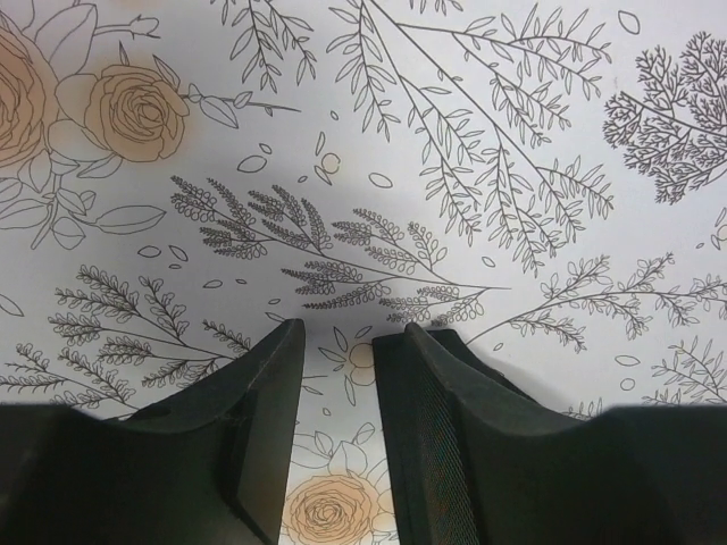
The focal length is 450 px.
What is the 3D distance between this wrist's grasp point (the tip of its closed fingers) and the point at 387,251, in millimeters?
29

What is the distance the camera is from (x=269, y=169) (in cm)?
13.5

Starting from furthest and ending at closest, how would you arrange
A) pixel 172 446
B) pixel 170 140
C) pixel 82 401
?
pixel 82 401 > pixel 170 140 > pixel 172 446

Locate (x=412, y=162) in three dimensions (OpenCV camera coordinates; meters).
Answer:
(0.018, -0.036, 0.139)

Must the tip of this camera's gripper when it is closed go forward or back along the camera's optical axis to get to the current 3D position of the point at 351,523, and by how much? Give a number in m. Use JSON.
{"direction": "forward", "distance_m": 0.033}

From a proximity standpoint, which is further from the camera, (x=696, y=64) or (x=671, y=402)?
(x=671, y=402)

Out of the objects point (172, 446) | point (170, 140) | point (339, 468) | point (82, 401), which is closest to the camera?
point (172, 446)

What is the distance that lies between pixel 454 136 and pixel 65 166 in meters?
0.12

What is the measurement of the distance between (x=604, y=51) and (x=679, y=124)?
0.04 meters

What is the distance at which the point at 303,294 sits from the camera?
0.15 meters

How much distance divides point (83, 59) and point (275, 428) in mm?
110

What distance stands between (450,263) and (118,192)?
0.11 meters

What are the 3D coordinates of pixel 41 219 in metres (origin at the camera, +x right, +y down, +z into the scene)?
(-0.093, -0.017, 0.131)

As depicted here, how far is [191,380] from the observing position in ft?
0.50

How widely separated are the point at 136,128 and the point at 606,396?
19.5cm

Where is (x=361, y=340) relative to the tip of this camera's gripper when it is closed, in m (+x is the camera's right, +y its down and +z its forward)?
(0.004, 0.004, 0.007)

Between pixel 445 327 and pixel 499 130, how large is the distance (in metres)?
0.07

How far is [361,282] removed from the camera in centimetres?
15.0

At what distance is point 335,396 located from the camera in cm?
16.3

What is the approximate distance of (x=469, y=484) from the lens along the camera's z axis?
6.1cm

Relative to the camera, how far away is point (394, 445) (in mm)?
165

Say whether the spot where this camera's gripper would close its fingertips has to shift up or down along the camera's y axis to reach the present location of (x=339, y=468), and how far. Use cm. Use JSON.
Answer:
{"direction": "down", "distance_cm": 5.7}

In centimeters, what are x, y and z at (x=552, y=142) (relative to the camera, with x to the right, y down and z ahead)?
(6.4, -4.3, 14.3)

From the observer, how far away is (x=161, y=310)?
0.473 ft

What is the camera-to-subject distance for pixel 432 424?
90 mm

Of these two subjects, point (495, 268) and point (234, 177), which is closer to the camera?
point (234, 177)
